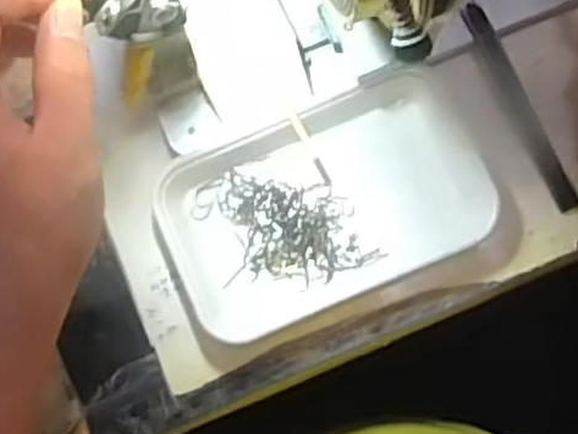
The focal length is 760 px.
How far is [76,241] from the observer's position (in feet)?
1.011

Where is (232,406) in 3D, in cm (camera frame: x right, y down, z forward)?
(-3.2, 10.7, 42.7)

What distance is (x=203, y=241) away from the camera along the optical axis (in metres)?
0.431

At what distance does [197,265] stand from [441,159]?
5.90 inches

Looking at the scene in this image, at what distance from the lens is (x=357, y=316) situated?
426 millimetres

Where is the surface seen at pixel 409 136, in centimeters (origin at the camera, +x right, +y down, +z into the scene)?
(6.9, -4.6, 43.4)

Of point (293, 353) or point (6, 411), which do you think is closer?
point (6, 411)

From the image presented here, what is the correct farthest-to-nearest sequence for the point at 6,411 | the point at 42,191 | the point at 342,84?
the point at 342,84 → the point at 6,411 → the point at 42,191

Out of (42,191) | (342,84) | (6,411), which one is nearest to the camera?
(42,191)

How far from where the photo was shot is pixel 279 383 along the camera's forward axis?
428mm

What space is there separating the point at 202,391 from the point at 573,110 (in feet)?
0.872

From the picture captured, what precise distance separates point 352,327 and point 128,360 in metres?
0.128

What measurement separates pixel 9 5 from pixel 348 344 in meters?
0.250

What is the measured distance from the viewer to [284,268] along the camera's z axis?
16.81 inches

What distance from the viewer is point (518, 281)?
42.9cm

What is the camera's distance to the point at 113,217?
439mm

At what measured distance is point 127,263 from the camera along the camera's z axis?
432 millimetres

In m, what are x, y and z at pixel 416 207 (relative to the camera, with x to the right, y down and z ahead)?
(0.071, -0.005, 0.429)

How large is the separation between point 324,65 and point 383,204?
0.085 meters

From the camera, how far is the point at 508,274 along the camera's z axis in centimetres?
42.7

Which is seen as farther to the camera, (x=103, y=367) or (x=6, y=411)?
(x=103, y=367)

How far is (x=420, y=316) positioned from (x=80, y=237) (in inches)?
8.09
